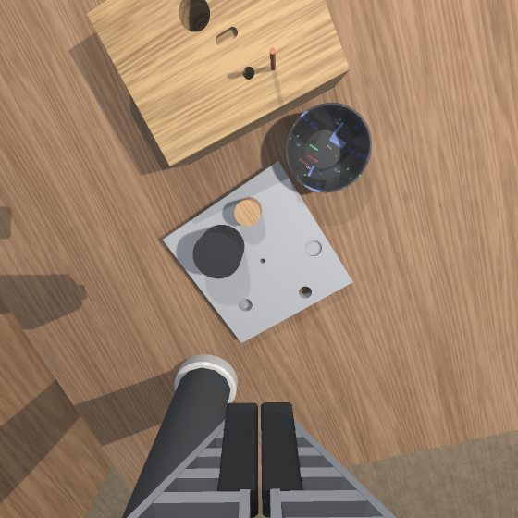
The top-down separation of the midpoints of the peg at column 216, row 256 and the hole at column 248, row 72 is 18 cm.
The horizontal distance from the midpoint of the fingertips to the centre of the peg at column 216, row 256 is 7 cm.
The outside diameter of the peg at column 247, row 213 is 3 cm.
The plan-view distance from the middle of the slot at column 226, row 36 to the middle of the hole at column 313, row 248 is 22 cm.
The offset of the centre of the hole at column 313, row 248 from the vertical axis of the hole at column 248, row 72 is 19 cm.
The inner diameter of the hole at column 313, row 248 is 2 cm.
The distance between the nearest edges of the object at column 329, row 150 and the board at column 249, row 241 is 1 cm.
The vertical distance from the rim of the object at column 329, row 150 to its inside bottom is 4 cm.
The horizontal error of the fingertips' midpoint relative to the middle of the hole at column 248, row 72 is 14 cm.
